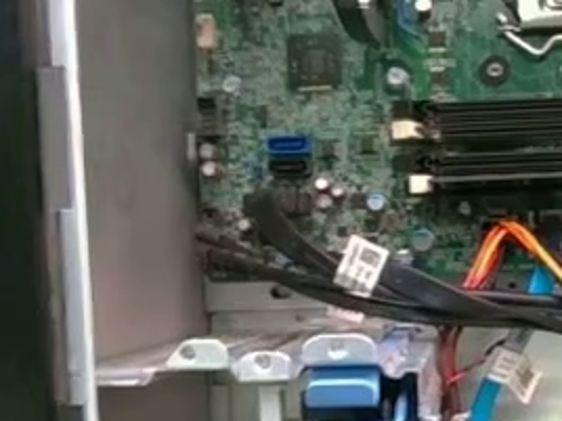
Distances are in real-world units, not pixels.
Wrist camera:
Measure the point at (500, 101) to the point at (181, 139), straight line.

4.9 inches

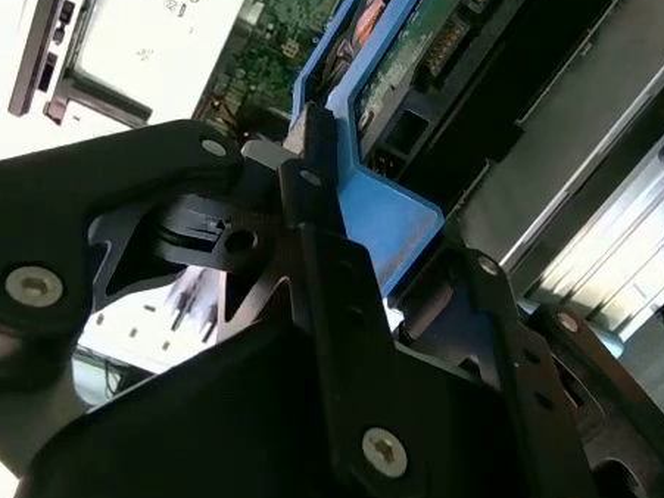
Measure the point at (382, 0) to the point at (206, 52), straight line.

7.2 inches

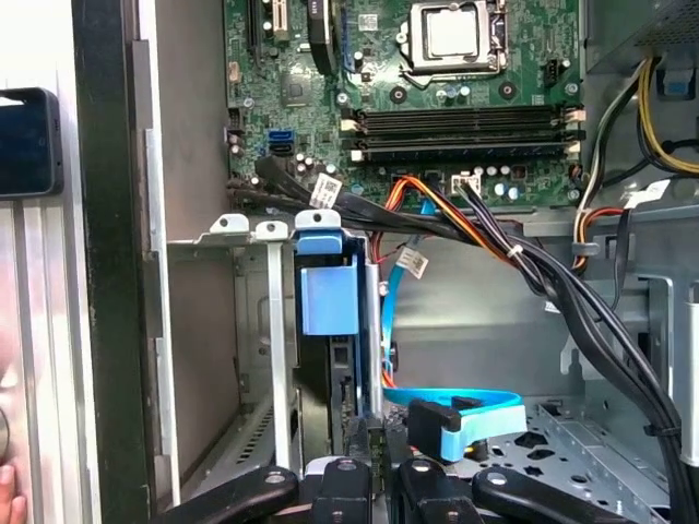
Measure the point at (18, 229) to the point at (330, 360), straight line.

11.9 inches

